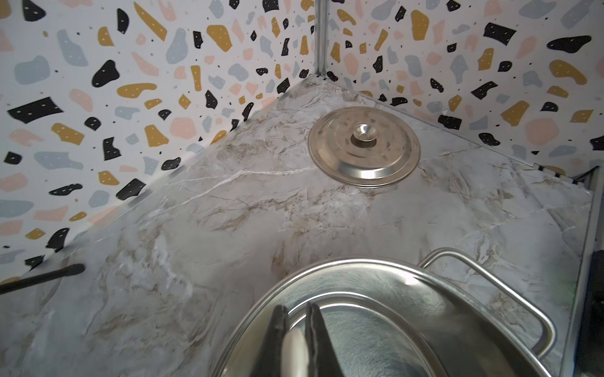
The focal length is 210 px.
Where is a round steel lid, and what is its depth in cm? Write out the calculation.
Location: (363, 145)
Edges: (310, 133), (418, 160)
Apparent size = sqrt((418 - 310)**2 + (160 - 133)**2) = 111 px
True size ~ 25.8 cm
Depth = focal length * true size / apparent size = 210 * 25.8 / 111 = 48.8 cm
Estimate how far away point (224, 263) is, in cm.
37.3
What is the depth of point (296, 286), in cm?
19.5
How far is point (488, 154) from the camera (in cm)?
47.4
